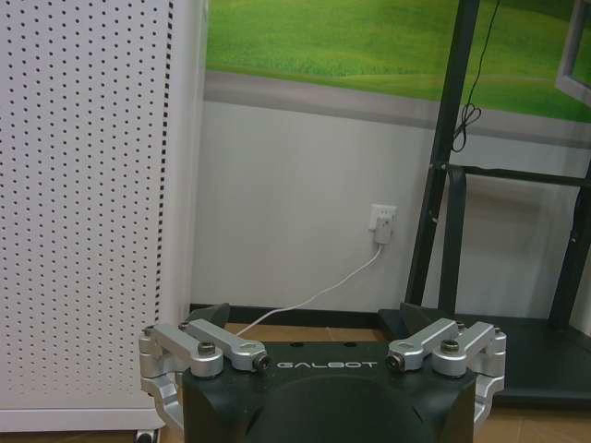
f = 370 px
<question>Which is farther out, the point at (209, 89) or the point at (518, 382)?
(A) the point at (518, 382)
(B) the point at (209, 89)</question>
<answer>(B)</answer>
<question>How far off is the point at (339, 120) from the point at (386, 282)?
(A) 14.0 cm
(B) 27.8 cm
(C) 7.1 cm
(D) 55.1 cm</question>
<answer>(D)</answer>
<question>What's the camera depth reading for the point at (568, 277)?
(A) 69.8 cm
(B) 115.4 cm
(C) 190.9 cm</question>
<answer>(B)</answer>
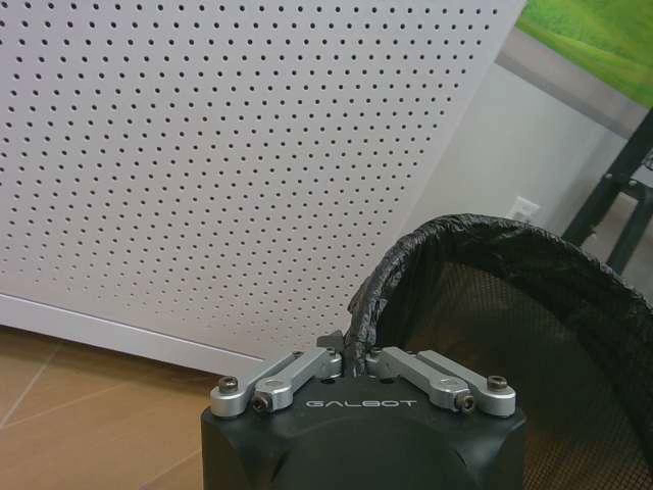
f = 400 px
<question>Which is farther out, the point at (188, 282) or the point at (196, 97)?
(A) the point at (188, 282)
(B) the point at (196, 97)</question>
<answer>(A)</answer>
<question>How far off is the point at (114, 44) from the point at (475, 80)?
(A) 37.2 cm
(B) 75.1 cm</question>
<answer>(A)</answer>
<question>What's the camera depth reading for the point at (530, 107)?
(A) 100.0 cm
(B) 48.1 cm</question>
<answer>(A)</answer>
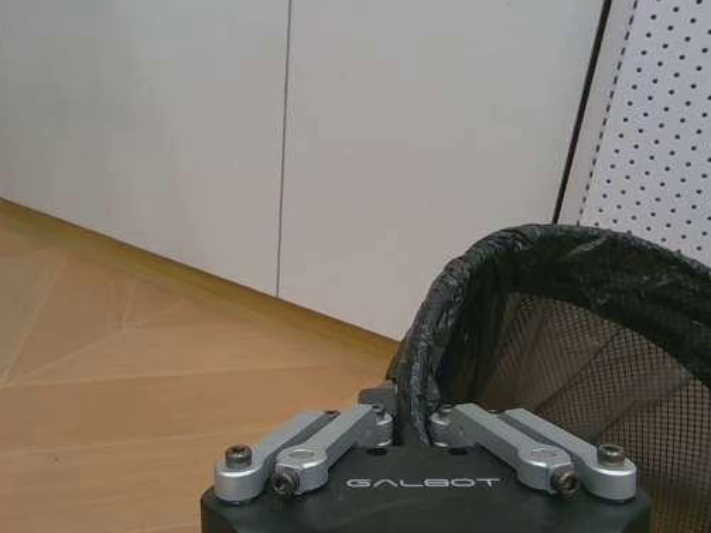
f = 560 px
<question>Which is farther out, the point at (656, 192) or the point at (209, 26)?
(A) the point at (209, 26)
(B) the point at (656, 192)</question>
<answer>(A)</answer>
<question>How far off is the point at (546, 79) from the point at (696, 98)?
(A) 27.9 cm
(B) 15.5 cm
(C) 8.6 cm
(D) 50.3 cm</question>
<answer>(B)</answer>
<question>What's the camera depth reading for the point at (615, 112)?
(A) 228.6 cm
(B) 467.3 cm
(C) 111.8 cm
(D) 54.7 cm</question>
<answer>(D)</answer>
